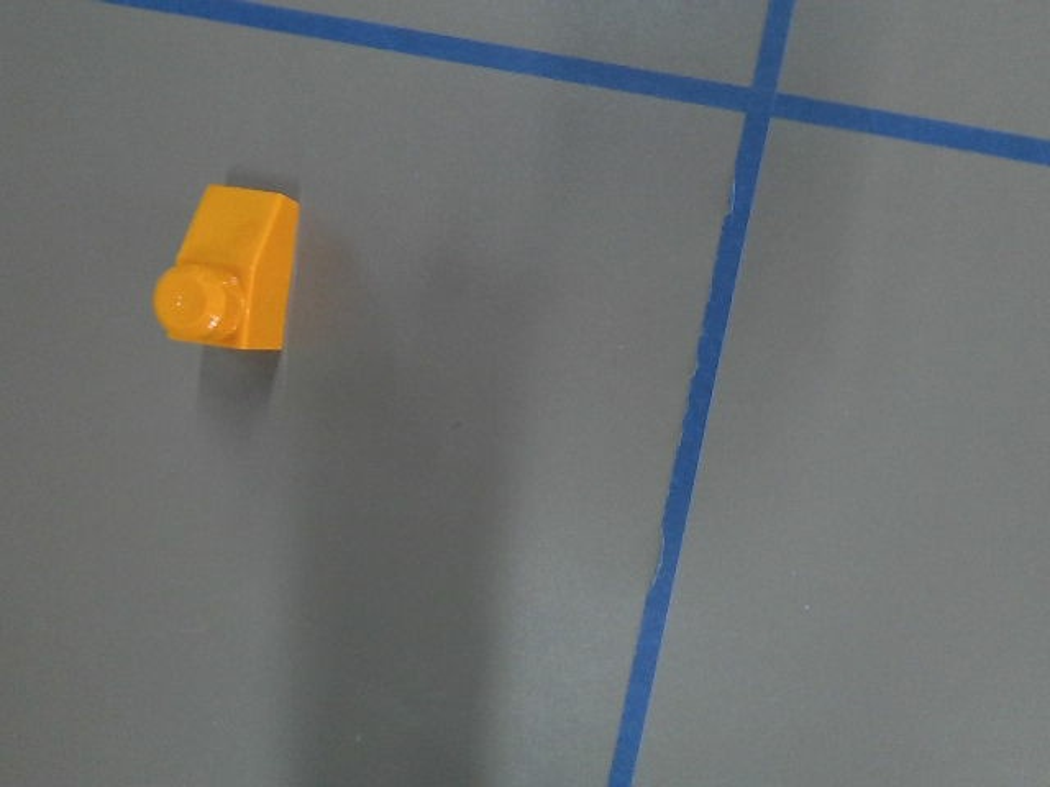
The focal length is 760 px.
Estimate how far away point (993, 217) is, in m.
0.305
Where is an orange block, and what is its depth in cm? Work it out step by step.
Pixel: (223, 294)
Opposite edges: (177, 260), (290, 274)
Apparent size = sqrt((290 - 177)^2 + (274 - 260)^2) = 114 px
Actual size: about 4.4 cm
Depth = focal length * actual size / apparent size = 760 * 4.4 / 114 = 29.3 cm
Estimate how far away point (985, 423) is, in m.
0.310
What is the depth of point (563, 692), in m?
0.326
